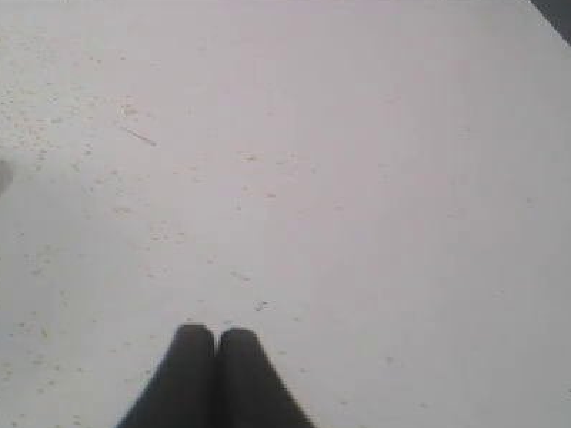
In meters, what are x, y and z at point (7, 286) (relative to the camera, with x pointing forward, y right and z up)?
(0.372, -0.150, -0.039)

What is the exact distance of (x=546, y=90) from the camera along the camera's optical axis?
22.00 inches

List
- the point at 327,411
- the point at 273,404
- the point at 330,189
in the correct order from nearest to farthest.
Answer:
the point at 273,404 → the point at 327,411 → the point at 330,189

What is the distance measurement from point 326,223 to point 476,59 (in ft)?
0.86

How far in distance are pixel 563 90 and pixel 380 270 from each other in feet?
0.86

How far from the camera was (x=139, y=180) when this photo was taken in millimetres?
453

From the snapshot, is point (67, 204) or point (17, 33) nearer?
point (67, 204)

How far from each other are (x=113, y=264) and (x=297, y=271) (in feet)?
0.34

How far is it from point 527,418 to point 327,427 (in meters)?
0.09

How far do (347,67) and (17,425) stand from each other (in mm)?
394

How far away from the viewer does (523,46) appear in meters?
0.62

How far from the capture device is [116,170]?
461 millimetres

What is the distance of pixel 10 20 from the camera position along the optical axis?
66.0 centimetres

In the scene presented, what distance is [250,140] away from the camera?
0.49 meters

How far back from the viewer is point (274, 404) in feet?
0.30

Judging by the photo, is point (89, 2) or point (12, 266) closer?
point (12, 266)

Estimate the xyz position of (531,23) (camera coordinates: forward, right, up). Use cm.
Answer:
(66.0, 22.1, 17.3)

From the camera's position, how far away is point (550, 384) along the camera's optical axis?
336 millimetres

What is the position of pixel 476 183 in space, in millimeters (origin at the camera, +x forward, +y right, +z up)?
(459, 119, 20)

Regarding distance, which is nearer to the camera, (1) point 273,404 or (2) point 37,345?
(1) point 273,404

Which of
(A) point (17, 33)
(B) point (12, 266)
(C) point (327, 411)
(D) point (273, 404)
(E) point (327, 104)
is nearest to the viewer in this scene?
(D) point (273, 404)

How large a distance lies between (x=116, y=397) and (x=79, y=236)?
0.398 ft

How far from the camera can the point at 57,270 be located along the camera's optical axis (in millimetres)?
384
